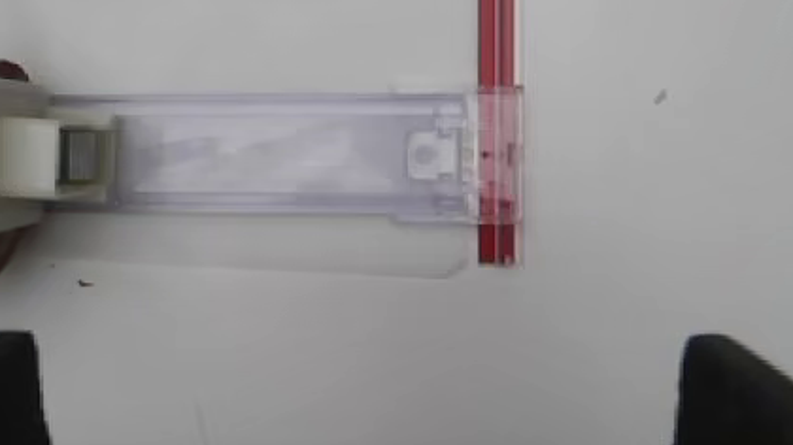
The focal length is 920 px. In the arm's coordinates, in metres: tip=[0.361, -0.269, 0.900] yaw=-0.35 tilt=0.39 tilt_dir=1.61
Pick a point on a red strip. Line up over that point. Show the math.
Red strip: at (497, 32)
Going straight down, the gripper lands at: (433, 259)
Offset right in the picture: about 0.016 m
Offset up in the picture: about 0.063 m
Picture right, in the arm's axes = (cos(yaw), sin(yaw)) = (cos(-0.35), sin(-0.35)) = (0.939, -0.343)
Picture up, in the arm's axes = (-sin(yaw), cos(yaw)) = (0.343, 0.939)
Move = offset right * picture right + offset up * picture up = 0.016 * (0.939, -0.343) + 0.063 * (0.343, 0.939) = (0.037, 0.054) m
Target = tip + move = (0.361, -0.269) + (0.037, 0.054) = (0.398, -0.215) m
Length of the move = sqrt(0.037^2 + 0.054^2) = 0.065 m
Already lined up (within 0.02 m)? 0.065 >= 0.02, so no
